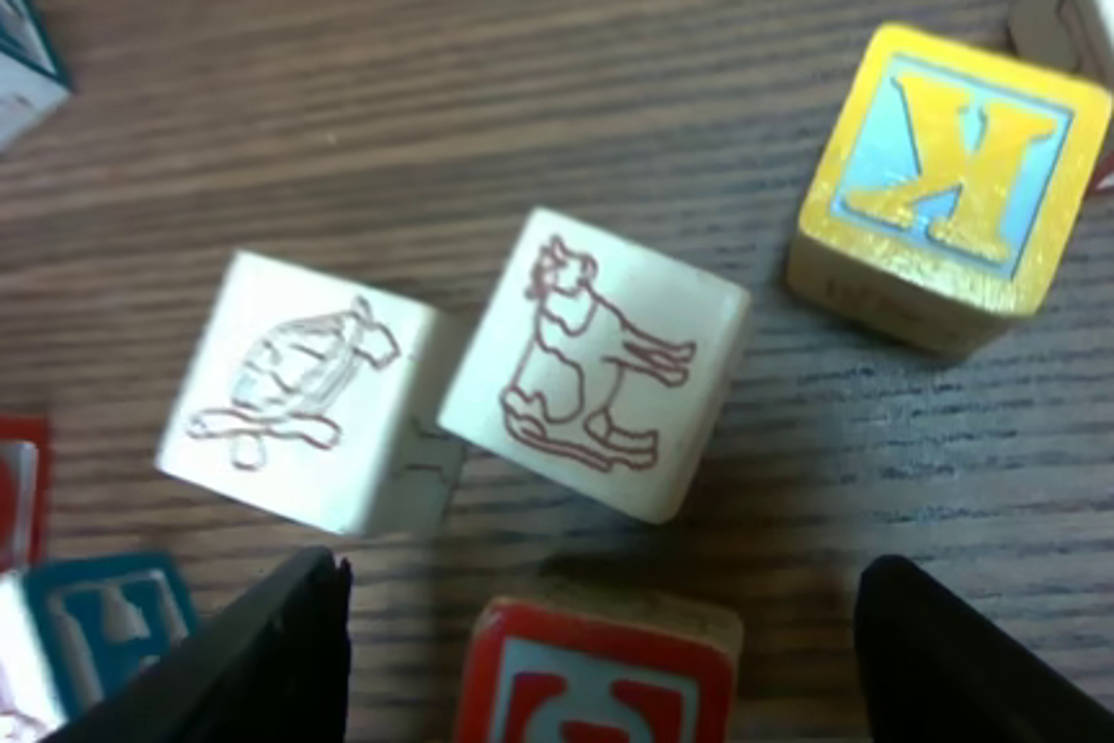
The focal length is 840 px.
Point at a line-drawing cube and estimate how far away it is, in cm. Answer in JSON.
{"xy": [300, 390], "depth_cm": 10.5}
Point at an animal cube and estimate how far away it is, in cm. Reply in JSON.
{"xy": [591, 367], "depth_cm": 10.0}
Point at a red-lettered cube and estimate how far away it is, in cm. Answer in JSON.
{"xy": [591, 695], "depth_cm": 9.1}
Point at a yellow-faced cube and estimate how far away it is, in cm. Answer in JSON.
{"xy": [952, 171], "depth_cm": 9.8}
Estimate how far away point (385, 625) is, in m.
0.13
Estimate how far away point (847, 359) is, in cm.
12.5
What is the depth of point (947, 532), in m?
0.12
